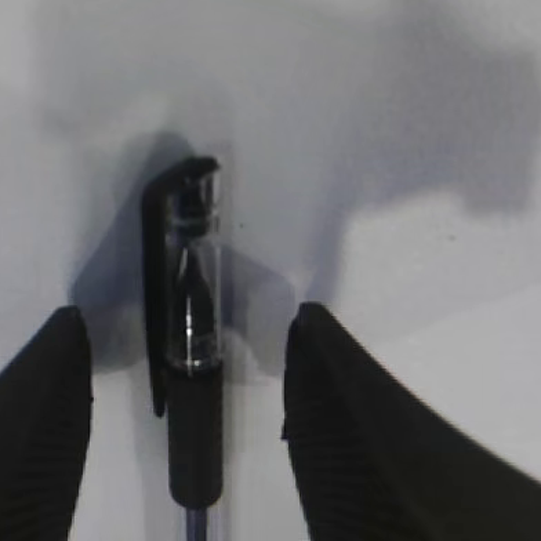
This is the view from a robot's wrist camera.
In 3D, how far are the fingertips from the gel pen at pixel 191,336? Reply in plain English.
Measured at the fingertips, my distance to the gel pen at pixel 191,336 is 0.7 cm.
